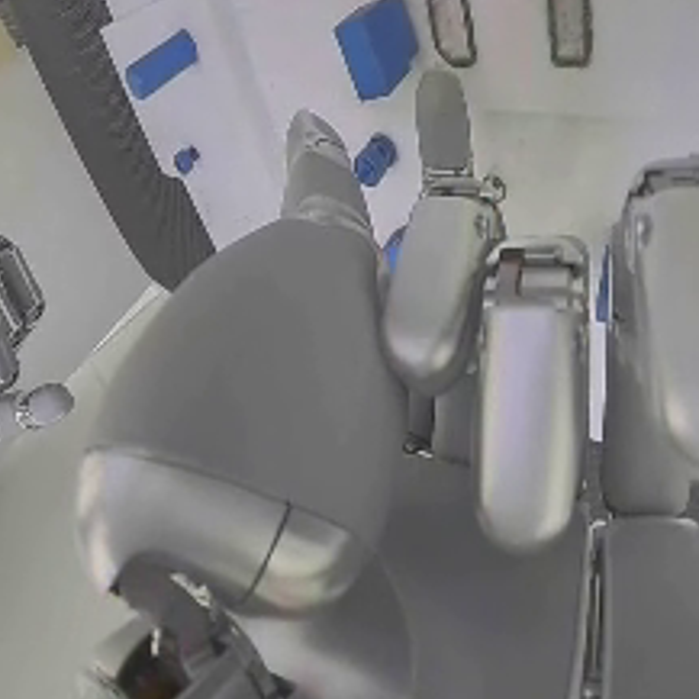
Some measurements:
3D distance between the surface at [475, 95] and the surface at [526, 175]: 0.030 metres
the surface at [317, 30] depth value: 0.153 metres
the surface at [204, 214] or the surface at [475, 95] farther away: the surface at [204, 214]
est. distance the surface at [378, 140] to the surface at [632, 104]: 0.107 metres
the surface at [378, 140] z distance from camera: 0.179 metres
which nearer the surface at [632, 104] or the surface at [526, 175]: the surface at [632, 104]
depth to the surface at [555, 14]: 0.096 metres
